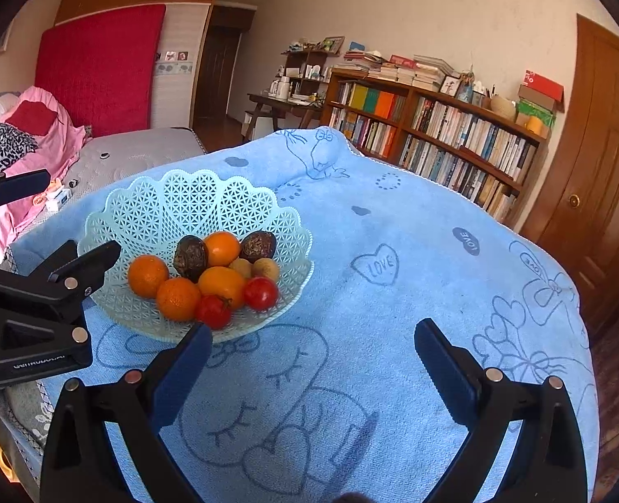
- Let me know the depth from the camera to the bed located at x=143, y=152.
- 1358 mm
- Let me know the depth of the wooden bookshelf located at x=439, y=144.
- 1175 mm
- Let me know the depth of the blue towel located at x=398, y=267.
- 310 mm
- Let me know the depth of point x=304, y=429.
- 145 mm
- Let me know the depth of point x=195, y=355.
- 87 mm
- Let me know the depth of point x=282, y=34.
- 2626 mm
